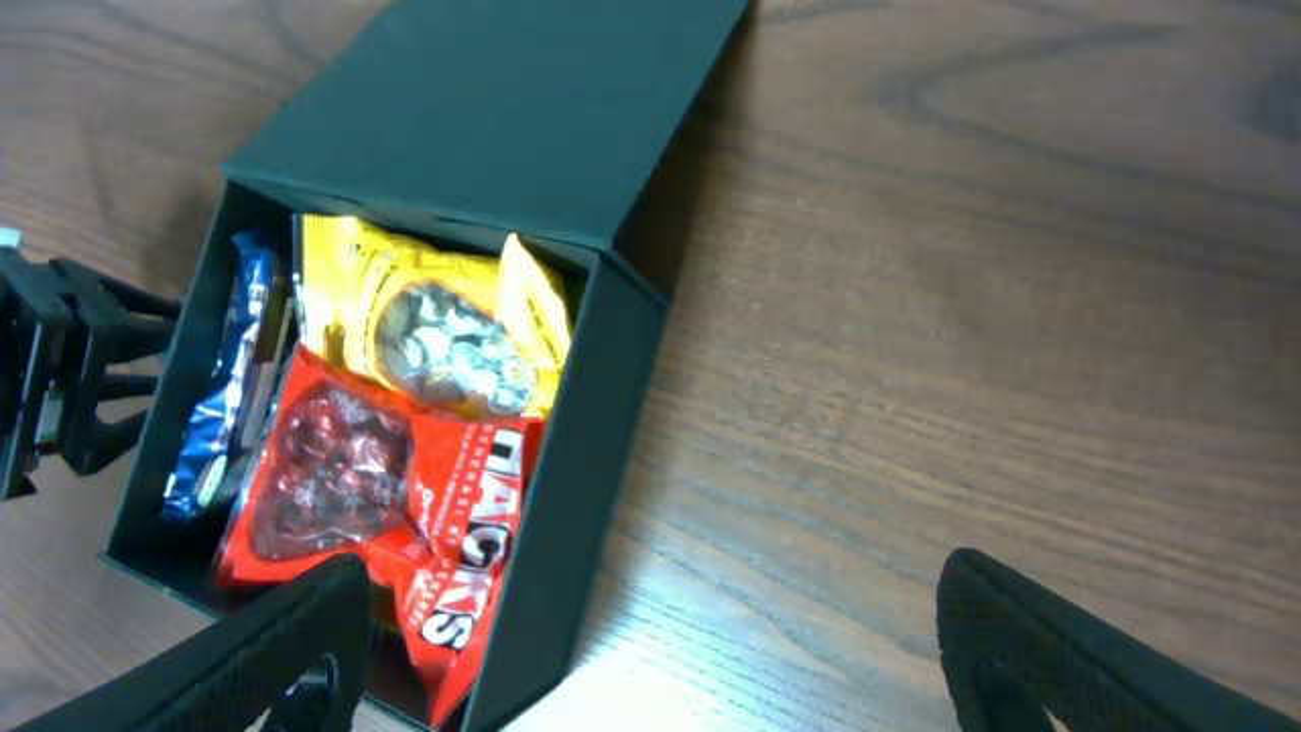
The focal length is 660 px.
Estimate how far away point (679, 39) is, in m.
0.301
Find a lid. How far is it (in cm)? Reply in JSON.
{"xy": [490, 114], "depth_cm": 29.3}
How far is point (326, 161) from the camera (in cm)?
29.2
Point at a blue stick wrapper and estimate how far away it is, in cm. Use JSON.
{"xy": [210, 428], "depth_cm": 29.7}
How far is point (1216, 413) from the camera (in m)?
0.237
